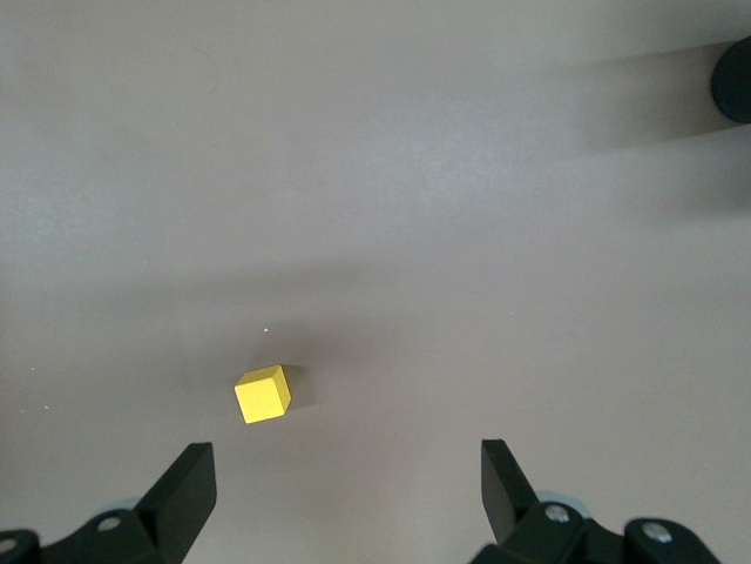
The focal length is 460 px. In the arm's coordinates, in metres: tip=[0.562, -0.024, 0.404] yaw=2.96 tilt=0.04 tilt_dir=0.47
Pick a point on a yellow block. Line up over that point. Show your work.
Yellow block: at (262, 390)
Going straight down, the gripper lands at: (377, 286)
Error right in the picture ≈ -0.135 m
Error up in the picture ≈ -0.114 m
Picture right, in the arm's axes = (cos(yaw), sin(yaw)) = (cos(2.96), sin(2.96)) = (-0.984, 0.181)
Picture up, in the arm's axes = (-sin(yaw), cos(yaw)) = (-0.181, -0.984)
Move = error right * picture right + error up * picture up = -0.135 * (-0.984, 0.181) + (-0.114) * (-0.181, -0.984) = (0.153, 0.088) m
Goal = tip + move = (0.562, -0.024) + (0.153, 0.088) = (0.715, 0.064) m
Length of the move = sqrt(0.153^2 + 0.088^2) = 0.177 m
Lined up before the move (within 0.02 m)? 0.177 >= 0.02, so no
